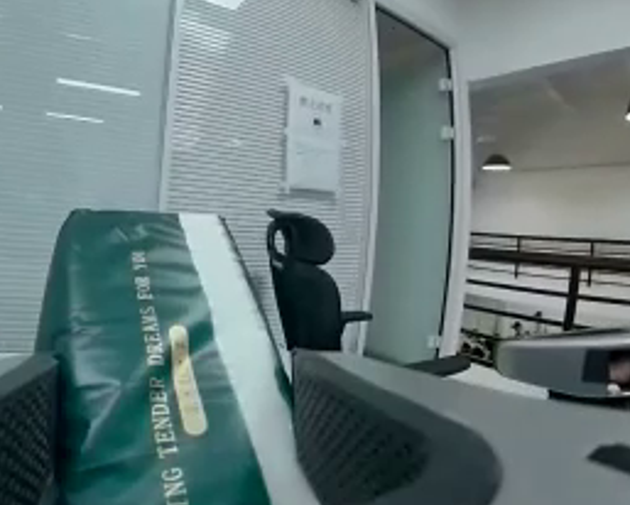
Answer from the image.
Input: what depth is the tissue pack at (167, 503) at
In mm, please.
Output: roughly 71mm
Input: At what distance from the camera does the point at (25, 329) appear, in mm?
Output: roughly 888mm
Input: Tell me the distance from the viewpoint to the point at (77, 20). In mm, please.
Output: roughly 843mm
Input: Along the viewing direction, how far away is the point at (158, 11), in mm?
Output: roughly 1026mm
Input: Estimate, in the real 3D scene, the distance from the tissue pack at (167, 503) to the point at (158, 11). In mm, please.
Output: roughly 1395mm
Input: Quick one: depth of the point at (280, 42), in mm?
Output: roughly 1407mm
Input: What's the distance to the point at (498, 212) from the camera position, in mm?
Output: roughly 5663mm
